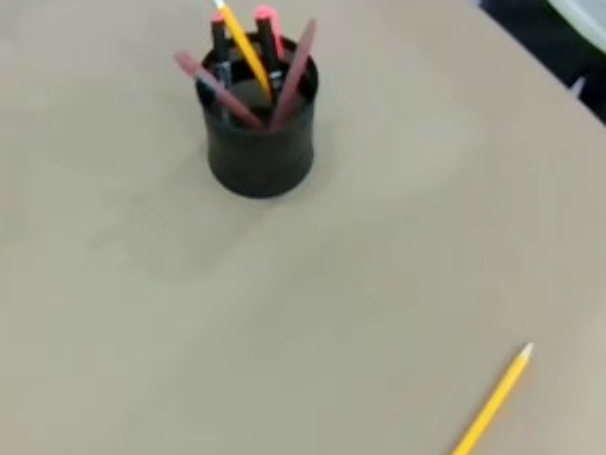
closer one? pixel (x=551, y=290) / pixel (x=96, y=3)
Looks like pixel (x=551, y=290).

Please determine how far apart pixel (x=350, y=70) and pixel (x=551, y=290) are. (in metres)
That's roughly 0.241 meters.

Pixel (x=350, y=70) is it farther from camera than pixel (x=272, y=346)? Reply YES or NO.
YES

